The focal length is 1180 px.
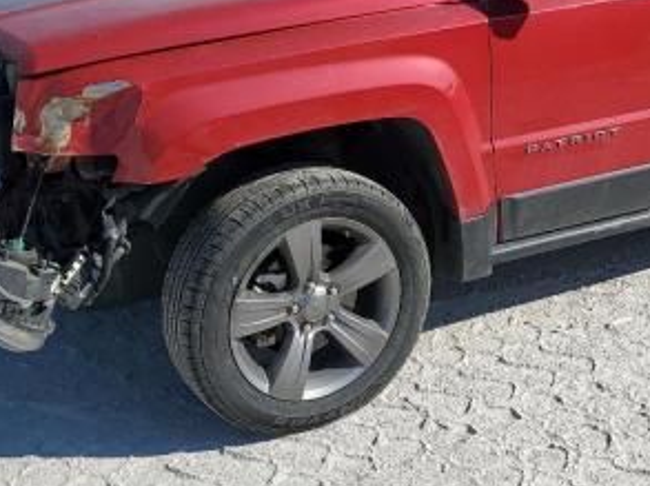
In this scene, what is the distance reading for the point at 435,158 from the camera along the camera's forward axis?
3590 millimetres

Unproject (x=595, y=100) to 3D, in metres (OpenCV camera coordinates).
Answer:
(0.89, -0.47, 3.81)

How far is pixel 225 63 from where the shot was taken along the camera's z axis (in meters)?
3.24

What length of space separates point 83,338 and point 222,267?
3.91 ft

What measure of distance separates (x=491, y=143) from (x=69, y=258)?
4.32ft

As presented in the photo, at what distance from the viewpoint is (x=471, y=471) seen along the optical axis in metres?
3.42

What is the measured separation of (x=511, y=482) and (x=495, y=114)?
1.12 meters

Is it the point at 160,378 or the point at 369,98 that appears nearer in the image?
the point at 369,98

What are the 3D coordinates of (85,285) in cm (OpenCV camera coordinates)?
(-67, 11, 337)

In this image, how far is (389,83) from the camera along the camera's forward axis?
3394 mm

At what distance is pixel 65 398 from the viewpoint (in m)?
3.95

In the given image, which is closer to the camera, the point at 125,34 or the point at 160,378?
the point at 125,34

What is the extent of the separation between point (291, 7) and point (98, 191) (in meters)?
0.76

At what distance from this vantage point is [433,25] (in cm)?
348

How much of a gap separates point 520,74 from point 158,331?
1.65 meters

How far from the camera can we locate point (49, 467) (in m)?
3.57

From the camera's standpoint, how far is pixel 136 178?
10.4ft

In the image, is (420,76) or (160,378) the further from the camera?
(160,378)

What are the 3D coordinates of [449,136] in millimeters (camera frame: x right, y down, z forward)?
(378, -324, 3553)

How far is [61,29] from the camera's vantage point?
3270 mm

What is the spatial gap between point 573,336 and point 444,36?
1289mm
